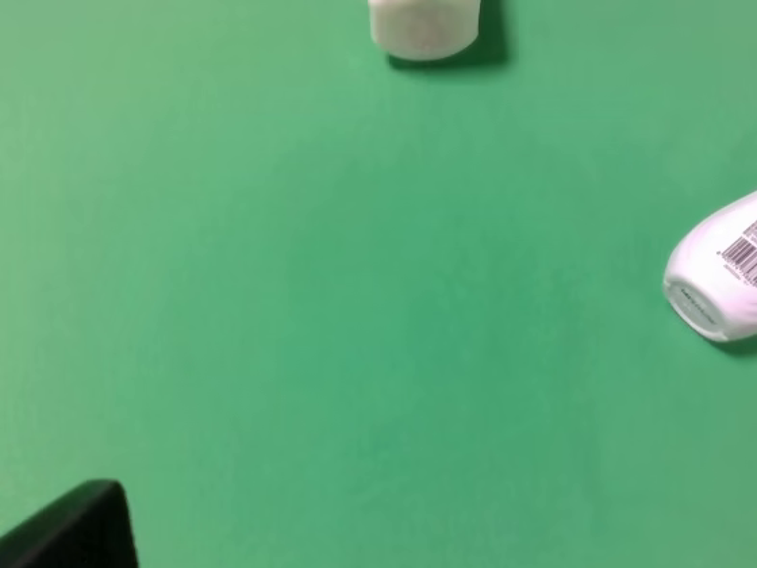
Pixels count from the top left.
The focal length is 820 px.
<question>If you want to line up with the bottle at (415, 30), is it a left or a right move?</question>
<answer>left</answer>
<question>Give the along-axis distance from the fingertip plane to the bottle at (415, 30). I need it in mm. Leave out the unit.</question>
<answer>276</answer>
